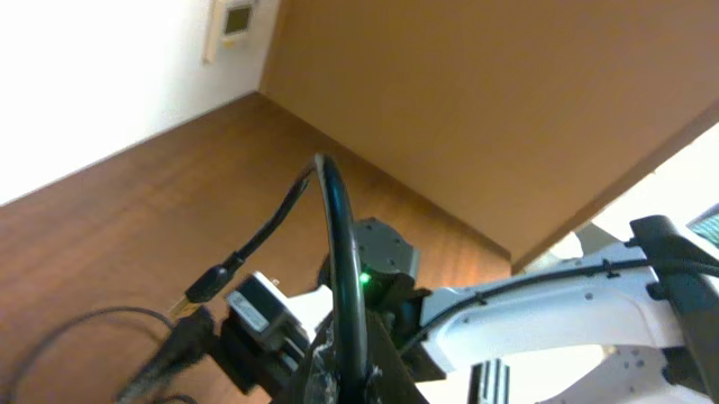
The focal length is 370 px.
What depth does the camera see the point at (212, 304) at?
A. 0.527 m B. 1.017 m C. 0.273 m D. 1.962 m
A
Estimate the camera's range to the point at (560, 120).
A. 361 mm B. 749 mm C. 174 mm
B
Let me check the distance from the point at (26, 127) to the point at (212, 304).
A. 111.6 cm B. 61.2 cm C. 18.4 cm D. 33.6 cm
D
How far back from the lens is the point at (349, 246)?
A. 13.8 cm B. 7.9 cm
B
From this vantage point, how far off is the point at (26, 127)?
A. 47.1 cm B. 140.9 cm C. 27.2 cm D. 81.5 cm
A
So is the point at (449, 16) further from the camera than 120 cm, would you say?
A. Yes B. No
B
